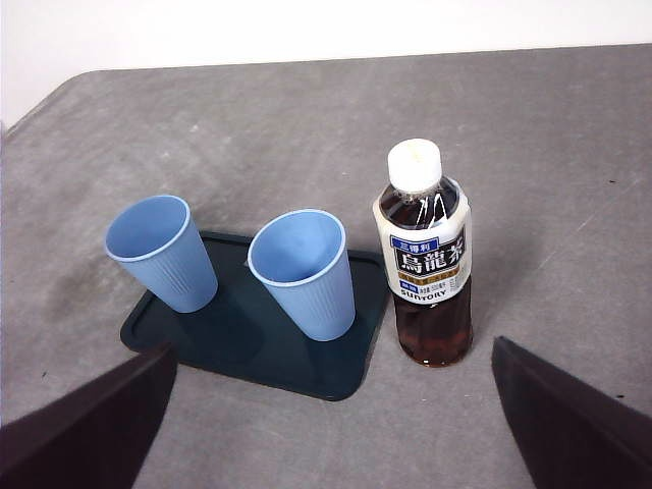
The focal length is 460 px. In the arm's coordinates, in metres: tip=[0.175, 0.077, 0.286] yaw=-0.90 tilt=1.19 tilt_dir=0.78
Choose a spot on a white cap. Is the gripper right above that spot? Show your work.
White cap: pixel (415, 158)
Going straight down, the gripper lands: below the image
Gap right in the image ≈ 0.034 m
Gap up in the image ≈ 0.158 m
Image right, in the arm's axes = (cos(yaw), sin(yaw)) = (cos(-0.90), sin(-0.90)) = (0.622, -0.783)
Image up, in the arm's axes = (-sin(yaw), cos(yaw)) = (0.783, 0.622)
Move = gap right * image right + gap up * image up = 0.034 * (0.622, -0.783) + 0.158 * (0.783, 0.622) = (0.145, 0.072) m
Goal = tip + move = (0.175, 0.077) + (0.145, 0.072) = (0.320, 0.149) m
Distance to move = sqrt(0.145^2 + 0.072^2) = 0.162 m
Lined up (within 0.02 m)? 0.162 >= 0.02, so no
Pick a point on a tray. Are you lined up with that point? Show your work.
Tray: pixel (240, 336)
Going straight down, the gripper lands: below the image
Gap right in the image ≈ -0.159 m
Gap up in the image ≈ 0.192 m
Image right, in the arm's axes = (cos(yaw), sin(yaw)) = (cos(-0.90), sin(-0.90)) = (0.622, -0.783)
Image up, in the arm's axes = (-sin(yaw), cos(yaw)) = (0.783, 0.622)
Move = gap right * image right + gap up * image up = -0.159 * (0.622, -0.783) + 0.192 * (0.783, 0.622) = (0.051, 0.244) m
Goal = tip + move = (0.175, 0.077) + (0.051, 0.244) = (0.226, 0.321) m
Distance to move = sqrt(0.051^2 + 0.244^2) = 0.249 m
Lined up (within 0.02 m)? 0.249 >= 0.02, so no
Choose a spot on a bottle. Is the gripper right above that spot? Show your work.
Bottle: pixel (422, 213)
Going straight down, the gripper lands: below the image
Gap right in the image ≈ 0.032 m
Gap up in the image ≈ 0.143 m
Image right, in the arm's axes = (cos(yaw), sin(yaw)) = (cos(-0.90), sin(-0.90)) = (0.622, -0.783)
Image up, in the arm's axes = (-sin(yaw), cos(yaw)) = (0.783, 0.622)
Move = gap right * image right + gap up * image up = 0.032 * (0.622, -0.783) + 0.143 * (0.783, 0.622) = (0.132, 0.064) m
Goal = tip + move = (0.175, 0.077) + (0.132, 0.064) = (0.307, 0.141) m
Distance to move = sqrt(0.132^2 + 0.064^2) = 0.147 m
Lined up (within 0.02 m)? 0.147 >= 0.02, so no
